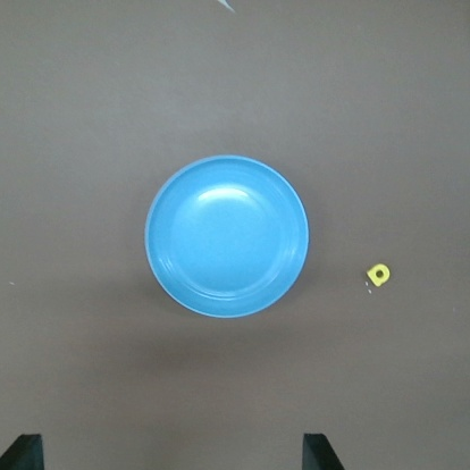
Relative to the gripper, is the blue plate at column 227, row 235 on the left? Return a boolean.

False

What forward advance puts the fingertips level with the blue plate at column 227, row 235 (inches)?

About 15.6 in

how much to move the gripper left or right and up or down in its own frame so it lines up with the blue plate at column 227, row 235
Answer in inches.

Right by 1.6 in, up by 3.2 in

